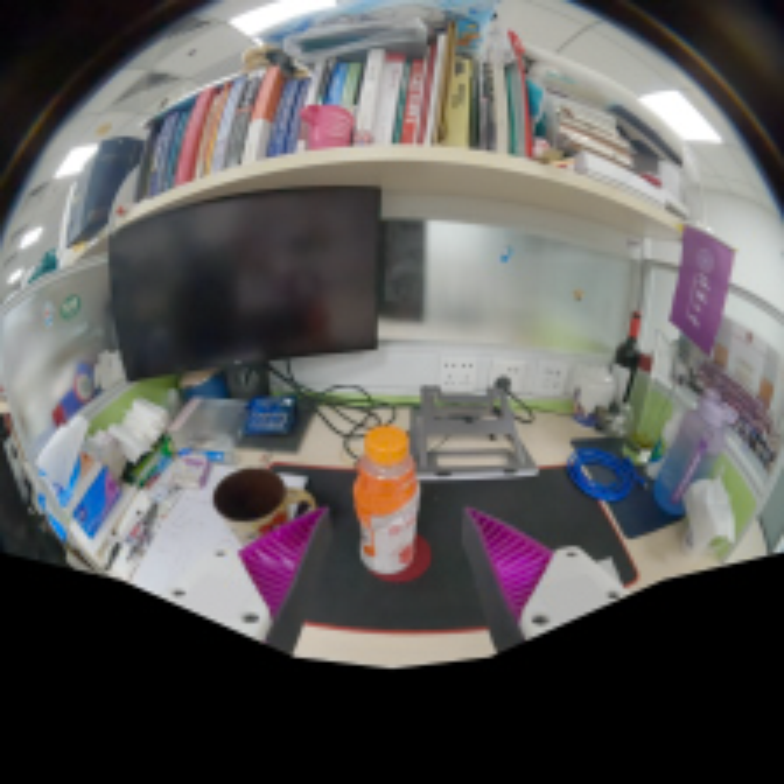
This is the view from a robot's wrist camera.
- Report the depth value at the dark bottle at x=635, y=365. A rough figure will do.
- Looks like 55 cm.
- which is deeper the shelf at x=386, y=169 or the dark screen at x=243, y=278
- It would be the dark screen.
- Figure out whether the small red coaster at x=421, y=561 or the desk at x=526, y=449 is nearer the camera.
- The small red coaster is closer to the camera.
- How wide should I open the fingers to get around the orange bottle at x=386, y=502? A rough figure will do.
- I'd put it at 6 cm.
- Could you check which is nearer to the camera, the dark mug at x=257, y=498 or the blue box at x=271, y=418?
- The dark mug, it seems.
